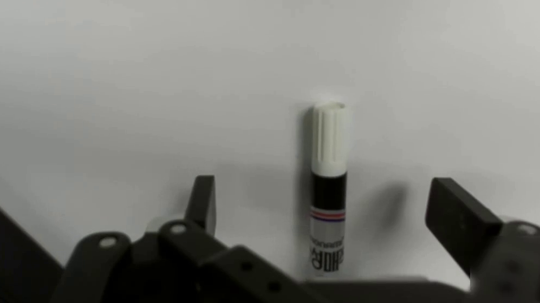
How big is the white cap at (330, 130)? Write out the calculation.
Physical span ≈ 3.1 cm
Edge pixels: (329, 177), (331, 102)
Apparent span = sqrt((331 - 329)^2 + (177 - 102)^2) = 75 px
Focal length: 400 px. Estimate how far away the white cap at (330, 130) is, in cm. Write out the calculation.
Distance from the camera = focal length * physical span / apparent span = 400 * 3.1 / 75 = 16.5 cm
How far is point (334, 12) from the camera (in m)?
0.151
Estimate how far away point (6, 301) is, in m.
0.174
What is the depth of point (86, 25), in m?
0.158
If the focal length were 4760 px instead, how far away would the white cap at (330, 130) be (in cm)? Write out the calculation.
Distance from the camera = focal length * physical span / apparent span = 4760 * 3.1 / 75 = 196.7 cm
